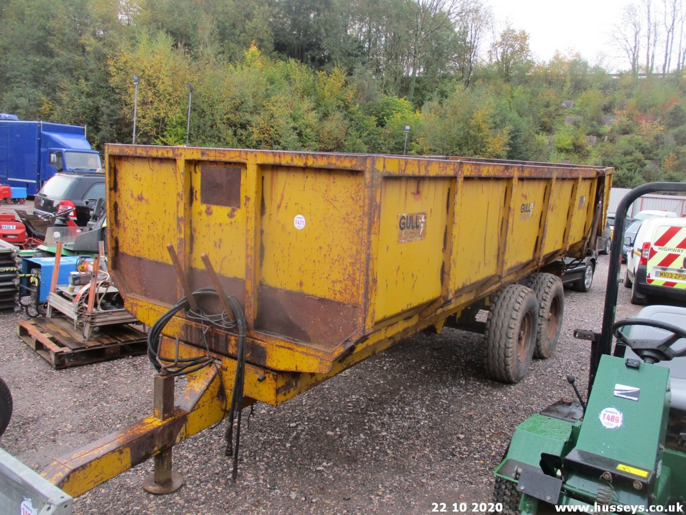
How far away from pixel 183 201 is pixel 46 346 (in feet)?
10.1

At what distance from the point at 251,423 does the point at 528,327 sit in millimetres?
3126

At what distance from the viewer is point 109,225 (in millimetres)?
3840

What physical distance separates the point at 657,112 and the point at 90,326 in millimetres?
41389

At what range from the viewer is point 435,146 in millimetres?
31078

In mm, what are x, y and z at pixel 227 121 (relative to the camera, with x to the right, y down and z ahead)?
(-6022, -7061, 26781)

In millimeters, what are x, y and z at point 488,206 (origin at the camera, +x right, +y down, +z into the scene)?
(1220, -428, 4332)

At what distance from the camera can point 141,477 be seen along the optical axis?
11.2ft

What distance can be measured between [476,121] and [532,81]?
19.7 meters

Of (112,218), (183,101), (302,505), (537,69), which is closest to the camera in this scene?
(302,505)

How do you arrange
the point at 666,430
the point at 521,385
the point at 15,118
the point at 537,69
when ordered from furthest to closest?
the point at 537,69, the point at 15,118, the point at 521,385, the point at 666,430

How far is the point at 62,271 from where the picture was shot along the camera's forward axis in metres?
6.23

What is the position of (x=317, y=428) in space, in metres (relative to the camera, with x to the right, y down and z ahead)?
(-0.21, 1.38, 4.17)

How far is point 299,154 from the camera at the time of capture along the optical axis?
2.92 m

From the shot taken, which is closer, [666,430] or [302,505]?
[666,430]

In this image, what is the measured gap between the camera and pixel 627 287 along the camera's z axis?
1143 centimetres

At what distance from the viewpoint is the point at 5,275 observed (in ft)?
22.2

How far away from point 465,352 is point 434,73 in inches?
1659

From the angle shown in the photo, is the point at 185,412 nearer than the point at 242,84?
Yes

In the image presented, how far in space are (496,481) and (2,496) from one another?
226cm

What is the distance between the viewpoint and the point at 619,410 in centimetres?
241

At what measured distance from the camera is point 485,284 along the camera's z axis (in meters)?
4.68

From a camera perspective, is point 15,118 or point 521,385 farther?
point 15,118
